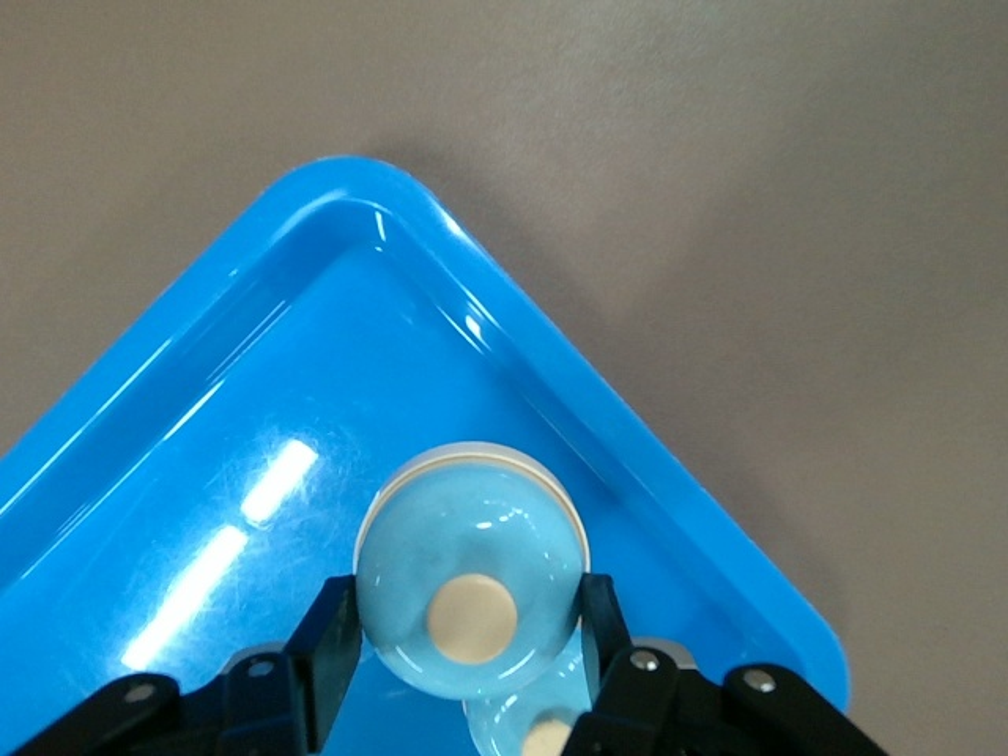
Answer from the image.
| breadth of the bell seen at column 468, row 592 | 5.6 cm |
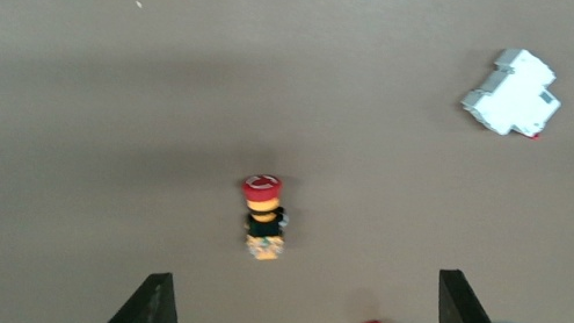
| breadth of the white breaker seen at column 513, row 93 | 7.1 cm |
